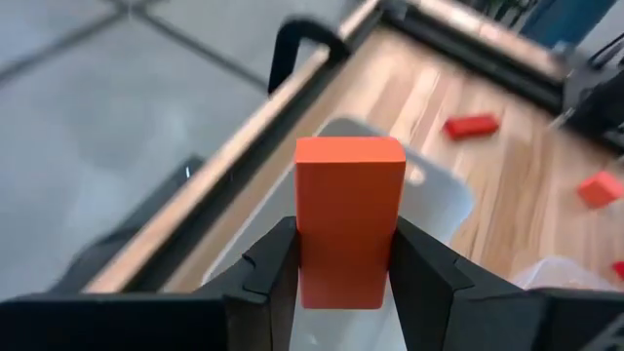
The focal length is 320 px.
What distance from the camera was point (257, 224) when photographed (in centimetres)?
22.6

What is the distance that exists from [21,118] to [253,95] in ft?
2.99

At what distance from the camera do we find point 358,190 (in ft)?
0.28

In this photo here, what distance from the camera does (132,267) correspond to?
243 millimetres

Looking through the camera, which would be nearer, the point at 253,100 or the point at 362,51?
the point at 362,51

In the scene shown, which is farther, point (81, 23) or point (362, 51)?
point (81, 23)

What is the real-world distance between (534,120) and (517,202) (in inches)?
6.83

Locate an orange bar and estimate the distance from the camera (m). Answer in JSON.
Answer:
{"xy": [348, 218], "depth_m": 0.090}

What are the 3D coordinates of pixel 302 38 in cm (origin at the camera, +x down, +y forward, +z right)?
(-18.3, 41.1, -1.5)

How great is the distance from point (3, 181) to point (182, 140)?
59.7cm

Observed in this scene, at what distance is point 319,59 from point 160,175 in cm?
100.7

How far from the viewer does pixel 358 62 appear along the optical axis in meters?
0.45

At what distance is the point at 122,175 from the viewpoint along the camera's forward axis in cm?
118.1

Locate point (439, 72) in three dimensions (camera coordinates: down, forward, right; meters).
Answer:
(-0.162, 0.480, 0.191)

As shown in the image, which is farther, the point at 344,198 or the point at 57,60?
the point at 57,60

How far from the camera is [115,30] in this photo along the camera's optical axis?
1548mm

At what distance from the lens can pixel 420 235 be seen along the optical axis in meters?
0.09

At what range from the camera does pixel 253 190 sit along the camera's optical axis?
1.011ft
